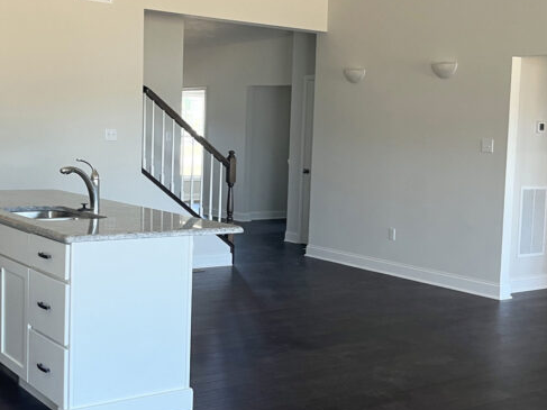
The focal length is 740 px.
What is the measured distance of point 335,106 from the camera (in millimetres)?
7805

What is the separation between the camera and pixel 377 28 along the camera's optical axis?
7.29 meters

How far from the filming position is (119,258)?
10.3 ft

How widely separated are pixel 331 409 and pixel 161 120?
5.00 m

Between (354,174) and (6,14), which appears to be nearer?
(6,14)

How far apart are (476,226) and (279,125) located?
16.2 feet

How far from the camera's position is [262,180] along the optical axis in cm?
1113

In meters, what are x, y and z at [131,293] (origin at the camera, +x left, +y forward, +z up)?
(0.62, 3.19, -0.39)

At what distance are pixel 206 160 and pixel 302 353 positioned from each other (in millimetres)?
4529

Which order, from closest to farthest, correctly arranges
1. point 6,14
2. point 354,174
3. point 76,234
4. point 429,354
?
point 76,234
point 429,354
point 6,14
point 354,174

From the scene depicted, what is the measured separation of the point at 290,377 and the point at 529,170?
365 centimetres

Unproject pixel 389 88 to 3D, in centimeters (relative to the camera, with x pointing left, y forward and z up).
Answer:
(-111, 722, 113)

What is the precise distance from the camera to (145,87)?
702 cm

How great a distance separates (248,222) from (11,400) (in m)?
7.51

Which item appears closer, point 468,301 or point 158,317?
point 158,317

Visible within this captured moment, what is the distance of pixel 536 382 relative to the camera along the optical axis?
13.6ft

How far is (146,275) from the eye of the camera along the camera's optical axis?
322 centimetres

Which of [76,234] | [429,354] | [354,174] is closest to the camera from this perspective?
[76,234]

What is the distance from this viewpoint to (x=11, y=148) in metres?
6.03

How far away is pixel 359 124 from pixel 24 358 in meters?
4.88

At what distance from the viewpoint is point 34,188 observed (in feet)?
20.3

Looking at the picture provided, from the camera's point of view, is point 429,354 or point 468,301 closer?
point 429,354

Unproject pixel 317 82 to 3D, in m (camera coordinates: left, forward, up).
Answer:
(-0.47, 8.01, 1.32)
